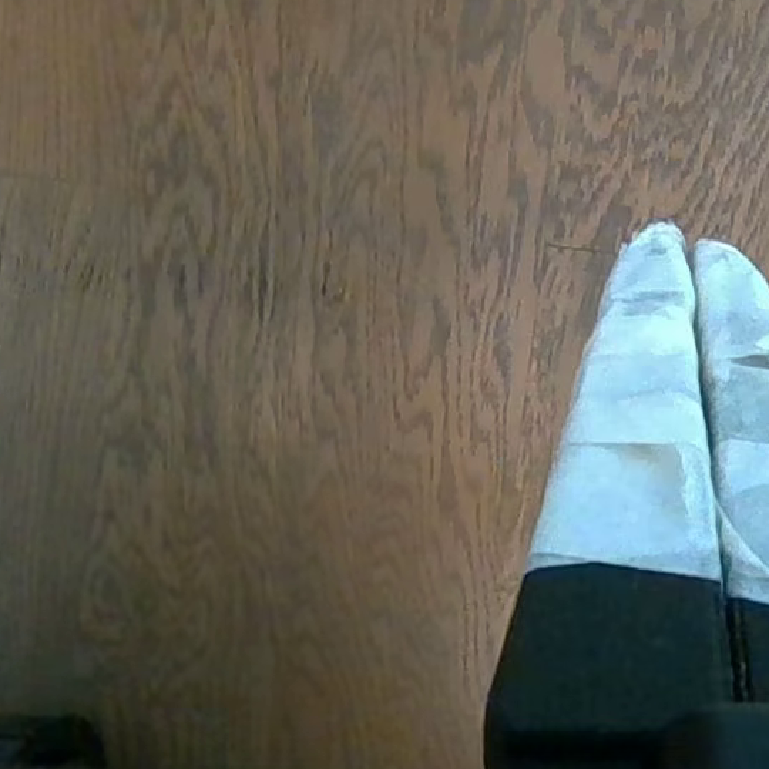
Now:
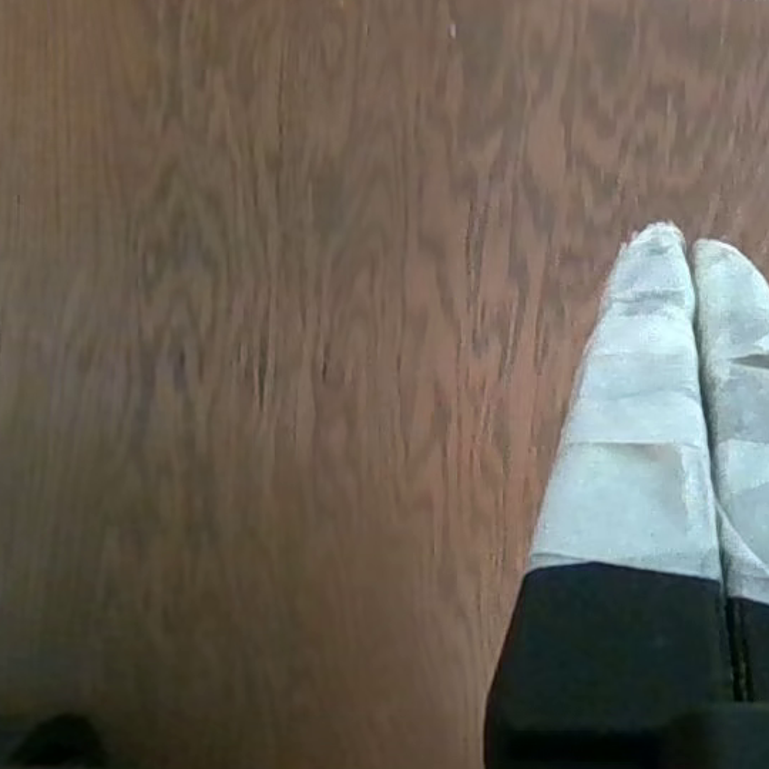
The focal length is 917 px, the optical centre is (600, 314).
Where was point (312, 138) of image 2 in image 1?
[311, 54]
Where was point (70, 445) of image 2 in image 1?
[70, 363]
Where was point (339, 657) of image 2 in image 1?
[340, 575]
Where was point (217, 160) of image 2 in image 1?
[216, 76]
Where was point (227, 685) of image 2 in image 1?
[227, 605]
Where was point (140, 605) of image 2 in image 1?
[140, 525]
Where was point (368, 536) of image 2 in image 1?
[368, 453]
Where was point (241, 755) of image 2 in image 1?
[241, 675]
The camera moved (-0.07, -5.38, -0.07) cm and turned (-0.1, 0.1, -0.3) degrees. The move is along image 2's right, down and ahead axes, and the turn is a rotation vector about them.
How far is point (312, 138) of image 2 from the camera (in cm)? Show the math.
In image 1: (311, 54)
Lens distortion: small
With the camera's turn undone = (311, 54) rotated by (0.1, -0.1, 0.3) degrees = (310, 51)
Disparity in y = 51 − 138 = -87 px
Pixels from centre = 51 − 314 = -263 px
Depth = (focal length × move down − pixels from centre × move ahead) ÷ disparity = (917 × (-5.38) − (-263) × (-0.07)) ÷ (-87) = (-4933.46 − 18.41) ÷ (-87) = -4951.87 ÷ (-87) = 56.9 cm
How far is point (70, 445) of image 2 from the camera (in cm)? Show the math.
In image 1: (70, 363)
Lens distortion: small
With the camera's turn undone = (70, 363) rotated by (0.1, -0.1, 0.3) degrees = (68, 359)
Disparity in y = 359 − 445 = -86 px
Pixels from centre = 359 − 314 = 45 px
Depth = (focal length × move down − pixels from centre × move ahead) ÷ disparity = (917 × (-5.38) − 45 × (-0.07)) ÷ (-86) = (-4933.46 − (-3.15)) ÷ (-86) = -4930.31 ÷ (-86) = 57.3 cm
